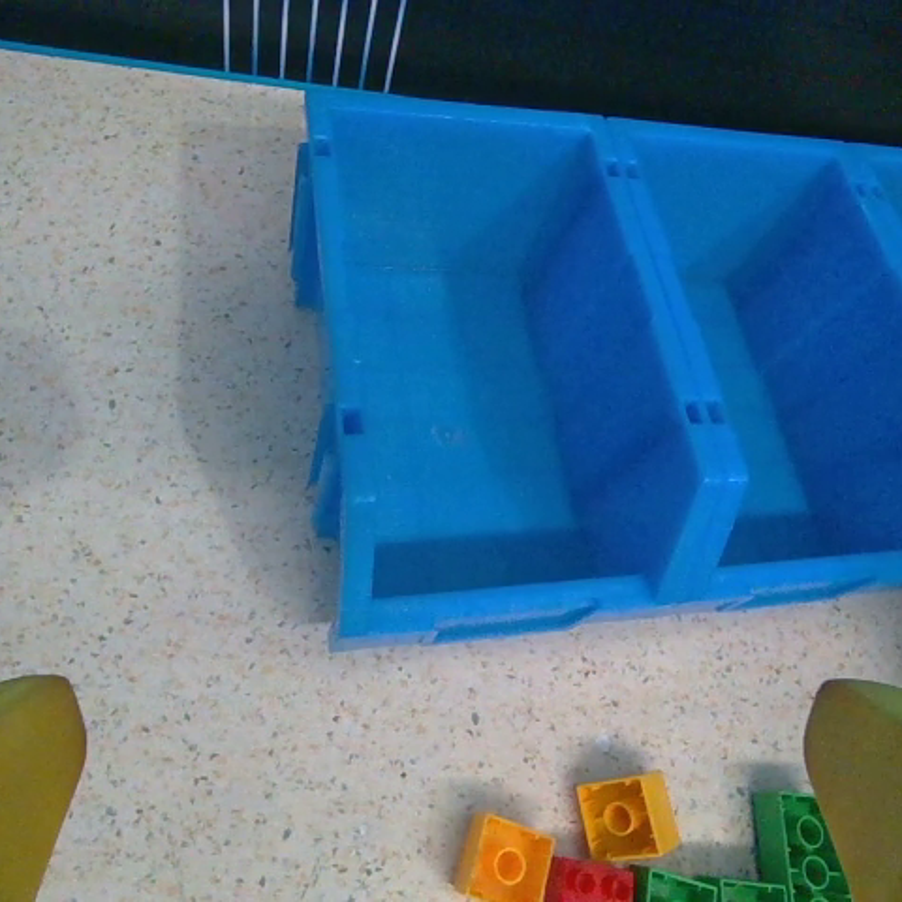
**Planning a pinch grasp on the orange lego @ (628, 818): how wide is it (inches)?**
1.5 in

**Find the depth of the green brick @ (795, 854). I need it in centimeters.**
32.6 cm

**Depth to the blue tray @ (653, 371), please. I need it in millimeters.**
317 mm

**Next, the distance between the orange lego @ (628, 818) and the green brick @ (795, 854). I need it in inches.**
3.1 in

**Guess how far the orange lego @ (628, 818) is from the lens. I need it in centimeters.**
32.0 cm

